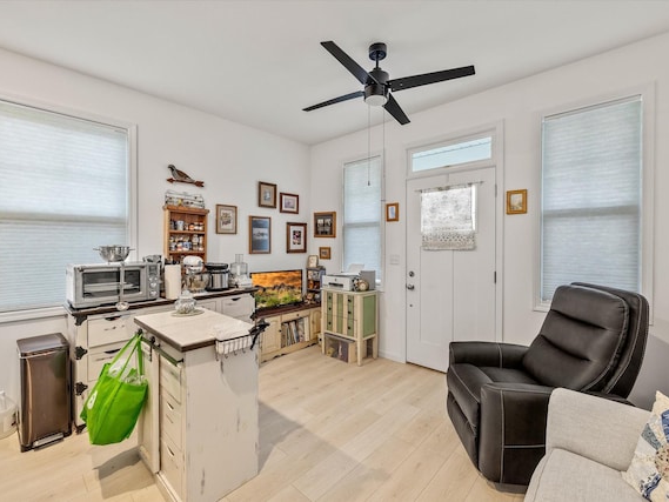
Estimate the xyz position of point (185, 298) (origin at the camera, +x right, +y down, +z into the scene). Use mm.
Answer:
(-1003, 316, 2142)

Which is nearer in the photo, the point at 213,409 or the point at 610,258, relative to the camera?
the point at 213,409

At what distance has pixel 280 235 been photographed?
174 inches

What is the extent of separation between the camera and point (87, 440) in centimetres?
232

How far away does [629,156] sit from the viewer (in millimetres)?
2420

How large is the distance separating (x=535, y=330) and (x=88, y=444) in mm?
3639

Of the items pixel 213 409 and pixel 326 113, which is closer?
pixel 213 409

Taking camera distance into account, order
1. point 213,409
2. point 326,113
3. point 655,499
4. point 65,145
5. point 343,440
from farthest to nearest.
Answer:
point 326,113, point 65,145, point 343,440, point 213,409, point 655,499

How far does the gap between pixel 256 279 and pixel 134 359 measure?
6.34 feet

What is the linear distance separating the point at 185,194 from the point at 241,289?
3.94 ft

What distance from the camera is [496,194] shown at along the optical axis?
120 inches

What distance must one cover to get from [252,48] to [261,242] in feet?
7.54

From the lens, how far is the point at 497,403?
1.70m

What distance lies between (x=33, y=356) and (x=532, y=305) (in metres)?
3.93

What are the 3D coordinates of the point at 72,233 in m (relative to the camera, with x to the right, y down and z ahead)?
(-2.28, -0.15, 2.78)

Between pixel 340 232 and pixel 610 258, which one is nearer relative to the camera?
pixel 610 258

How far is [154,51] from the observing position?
8.07ft

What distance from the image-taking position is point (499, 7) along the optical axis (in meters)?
2.00

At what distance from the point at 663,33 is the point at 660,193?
1140 millimetres

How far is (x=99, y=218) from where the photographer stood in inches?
115

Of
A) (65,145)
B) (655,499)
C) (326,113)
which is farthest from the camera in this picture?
(326,113)

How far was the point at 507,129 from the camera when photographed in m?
2.98

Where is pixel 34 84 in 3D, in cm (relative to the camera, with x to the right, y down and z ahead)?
(-241, -134, 257)
